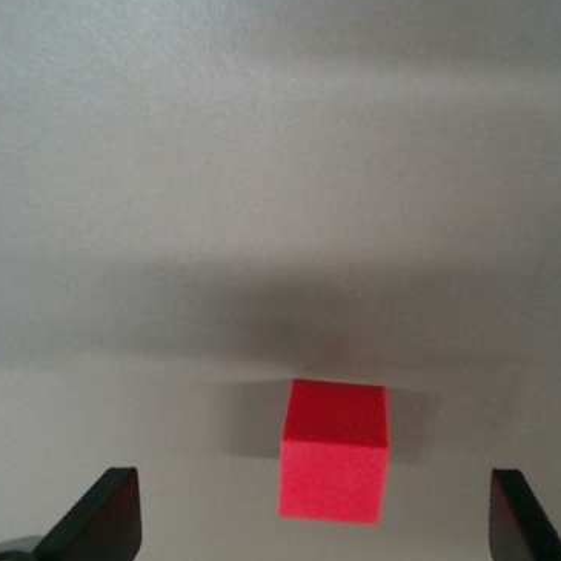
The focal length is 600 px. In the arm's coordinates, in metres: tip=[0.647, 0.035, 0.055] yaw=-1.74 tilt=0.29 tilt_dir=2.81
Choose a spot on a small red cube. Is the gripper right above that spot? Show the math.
Small red cube: at (337, 428)
Spot straight below the gripper: (326, 437)
Offset right in the picture: about 0.003 m
Offset up in the picture: about 0.000 m
Picture right, in the arm's axes = (cos(yaw), sin(yaw)) = (cos(-1.74), sin(-1.74)) = (-0.168, -0.986)
Picture up, in the arm's axes = (-sin(yaw), cos(yaw)) = (0.986, -0.168)
Move = offset right * picture right + offset up * picture up = 0.003 * (-0.168, -0.986) + 0.000 * (0.986, -0.168) = (-0.001, -0.003) m
New position = tip + move = (0.647, 0.035) + (-0.001, -0.003) = (0.646, 0.032) m
Distance to move = sqrt((-0.001)^2 + (-0.003)^2) = 0.003 m
Lined up (within 0.02 m)? 0.003 < 0.02, so yes
